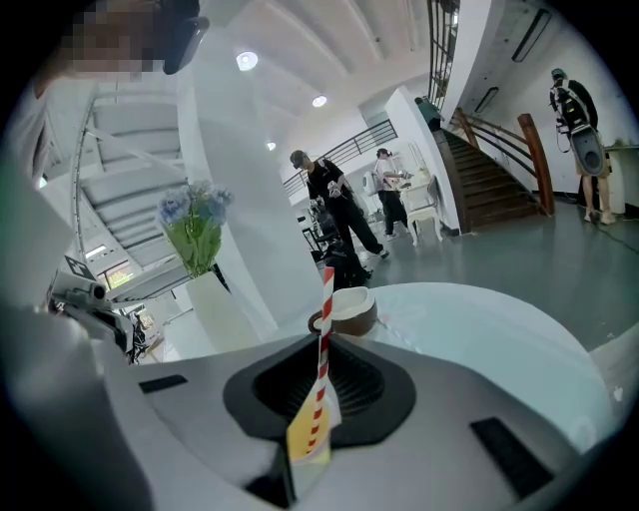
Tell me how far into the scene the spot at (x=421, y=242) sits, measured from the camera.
Approx. 1.821 metres.

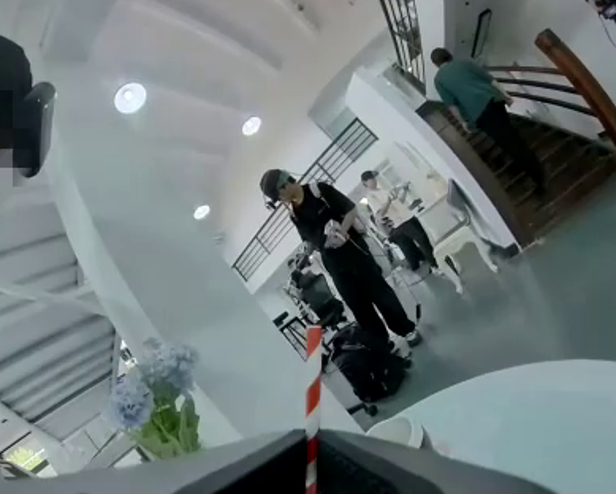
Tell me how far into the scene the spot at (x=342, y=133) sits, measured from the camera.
Approx. 5.588 metres.

